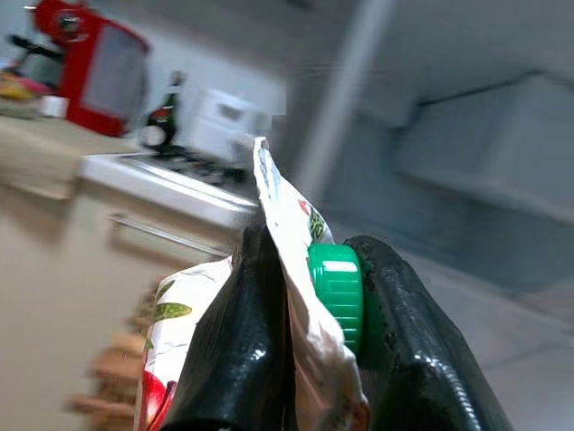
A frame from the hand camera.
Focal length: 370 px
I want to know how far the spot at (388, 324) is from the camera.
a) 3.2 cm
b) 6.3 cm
b) 6.3 cm
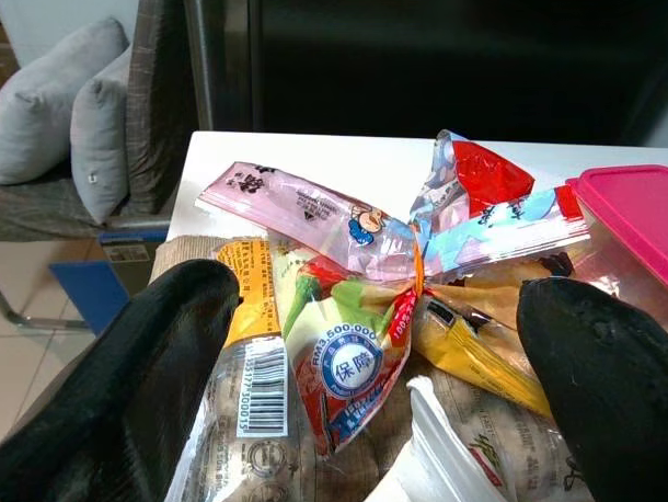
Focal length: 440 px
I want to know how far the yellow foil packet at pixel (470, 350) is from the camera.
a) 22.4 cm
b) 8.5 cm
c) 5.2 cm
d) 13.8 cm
d) 13.8 cm
